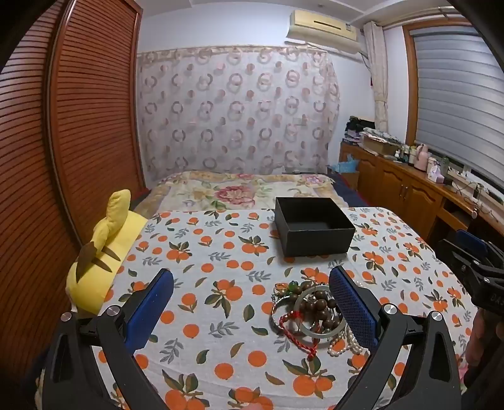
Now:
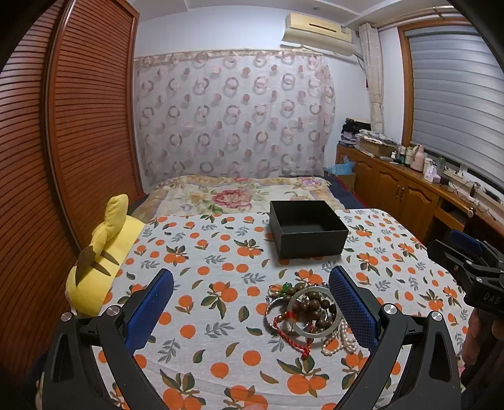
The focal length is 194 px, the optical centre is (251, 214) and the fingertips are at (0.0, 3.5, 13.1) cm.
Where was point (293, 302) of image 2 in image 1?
[299, 302]
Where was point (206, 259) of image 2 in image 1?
[210, 256]
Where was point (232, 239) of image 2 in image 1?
[237, 236]
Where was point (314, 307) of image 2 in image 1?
[321, 307]
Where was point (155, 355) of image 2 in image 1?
[157, 355]
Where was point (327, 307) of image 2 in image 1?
[334, 307]
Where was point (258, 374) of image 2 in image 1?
[263, 375]
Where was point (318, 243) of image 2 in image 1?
[325, 240]
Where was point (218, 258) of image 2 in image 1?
[222, 255]
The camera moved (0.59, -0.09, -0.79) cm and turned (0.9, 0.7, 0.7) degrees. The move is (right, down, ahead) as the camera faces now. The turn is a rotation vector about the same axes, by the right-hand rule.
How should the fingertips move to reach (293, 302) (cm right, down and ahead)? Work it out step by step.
Match in image 1: (299, 302)
Lens distortion: small
Without the rotation = (299, 302) rotated by (-0.9, -0.7, -0.7) degrees = (298, 305)
Shift in x = 298 - 293 = 5 px, too small to triangulate
Estimated depth ≈ 22.6 cm
Right of the camera ≈ 5.3 cm
Down from the camera ≈ 11.3 cm
Offset = (right, down, depth) - fingertips = (5.3, 11.3, 22.6) - (0.0, 3.5, 13.1) = (5.3, 7.8, 9.5) cm
Between the fingers? no
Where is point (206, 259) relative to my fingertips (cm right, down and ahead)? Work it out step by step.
Match in image 1: (210, 256)
Lens distortion: small
Without the rotation = (210, 256) rotated by (-0.9, -0.7, -0.7) degrees = (208, 260)
Shift in x = 208 - 206 = 2 px, too small to triangulate
Estimated depth ≈ 33.4 cm
Right of the camera ≈ -8.1 cm
Down from the camera ≈ 8.0 cm
Offset = (right, down, depth) - fingertips = (-8.1, 8.0, 33.4) - (0.0, 3.5, 13.1) = (-8.1, 4.5, 20.3) cm
Between the fingers? no
